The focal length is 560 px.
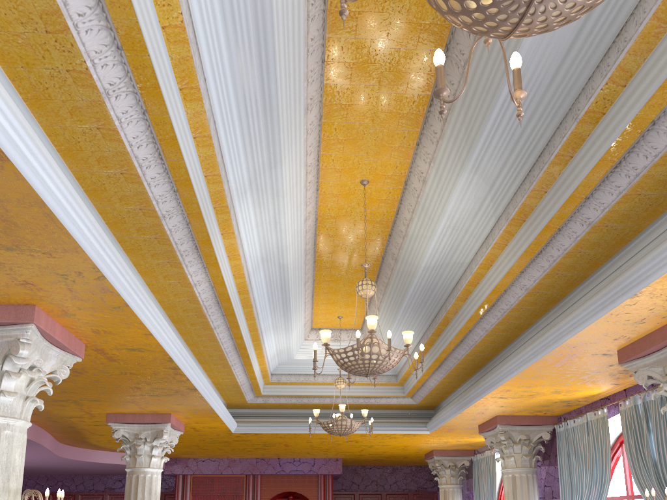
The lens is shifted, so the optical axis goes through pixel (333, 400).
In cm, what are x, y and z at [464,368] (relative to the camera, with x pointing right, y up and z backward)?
(201, 49, -859)

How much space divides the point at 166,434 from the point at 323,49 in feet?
21.6

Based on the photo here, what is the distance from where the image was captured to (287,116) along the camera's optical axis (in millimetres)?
4257

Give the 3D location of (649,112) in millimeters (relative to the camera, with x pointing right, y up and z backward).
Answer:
(1889, 1719, -3333)

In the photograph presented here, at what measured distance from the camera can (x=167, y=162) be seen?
3779 millimetres

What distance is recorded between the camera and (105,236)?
12.2 feet

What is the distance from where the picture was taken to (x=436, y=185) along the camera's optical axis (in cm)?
528

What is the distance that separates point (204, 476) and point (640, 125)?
14.3 metres

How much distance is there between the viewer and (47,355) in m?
5.06

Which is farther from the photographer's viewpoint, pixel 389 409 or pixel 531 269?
pixel 389 409

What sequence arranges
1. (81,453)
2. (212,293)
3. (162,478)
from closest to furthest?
(212,293), (81,453), (162,478)

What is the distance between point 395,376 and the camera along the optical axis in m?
10.9

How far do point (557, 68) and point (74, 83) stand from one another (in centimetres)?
297

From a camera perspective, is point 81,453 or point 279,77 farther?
point 81,453

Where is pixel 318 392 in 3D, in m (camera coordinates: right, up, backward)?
(-0.30, 0.14, -10.88)

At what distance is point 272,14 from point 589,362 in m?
4.77

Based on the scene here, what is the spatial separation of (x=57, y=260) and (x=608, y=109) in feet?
12.3

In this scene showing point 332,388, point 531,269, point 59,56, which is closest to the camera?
point 59,56

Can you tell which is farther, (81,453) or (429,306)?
(81,453)

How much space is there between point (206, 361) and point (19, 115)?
5.64 meters

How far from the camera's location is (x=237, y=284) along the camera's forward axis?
6.20 meters

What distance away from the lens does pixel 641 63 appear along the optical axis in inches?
126

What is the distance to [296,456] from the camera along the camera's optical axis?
50.4 ft
